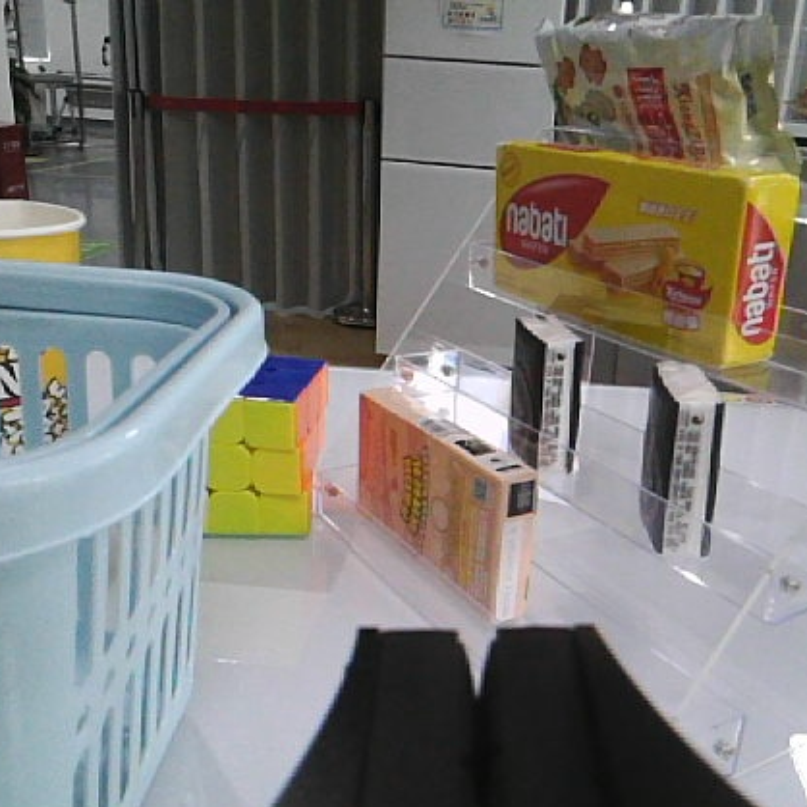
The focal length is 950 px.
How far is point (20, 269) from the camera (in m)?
0.39
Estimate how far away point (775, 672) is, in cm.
48.5
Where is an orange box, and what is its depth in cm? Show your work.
Position in the image: (661, 251)
Edge pixels: (628, 337), (651, 157)
Size in the image = sqrt((651 - 628)^2 + (337 - 157)^2) = 181 px
Physical size: about 9.3 cm
Distance from the camera = focal length * physical size / size in the image = 950 * 9.3 / 181 = 48.8 cm
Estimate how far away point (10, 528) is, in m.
0.20
